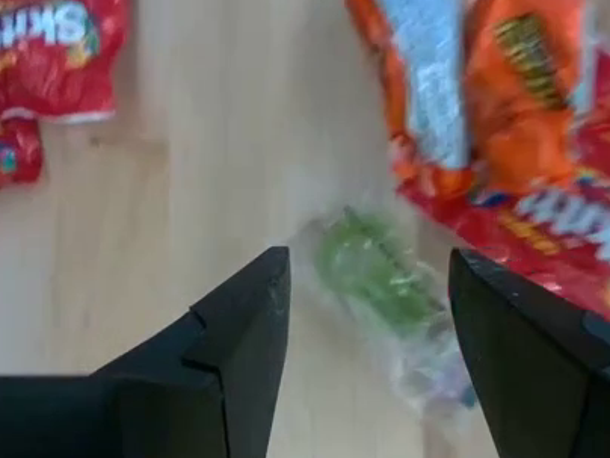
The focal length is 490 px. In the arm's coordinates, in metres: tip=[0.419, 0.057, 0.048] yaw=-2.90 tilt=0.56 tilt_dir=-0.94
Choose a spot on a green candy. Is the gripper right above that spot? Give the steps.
Green candy: at (375, 274)
Spot straight below the gripper: (402, 273)
Gap right in the picture ≈ -0.008 m
Gap up in the picture ≈ 0.000 m
Picture right, in the arm's axes = (cos(yaw), sin(yaw)) = (cos(-2.90), sin(-2.90)) = (-0.971, -0.239)
Picture up, in the arm's axes = (-sin(yaw), cos(yaw)) = (0.239, -0.971)
Move = gap right * picture right + gap up * picture up = -0.008 * (-0.971, -0.239) + 0.000 * (0.239, -0.971) = (0.008, 0.002) m
Goal = tip + move = (0.419, 0.057) + (0.008, 0.002) = (0.427, 0.059) m
Length of the move = sqrt(0.008^2 + 0.002^2) = 0.008 m
Lined up (within 0.02 m)? 0.008 < 0.02, so yes
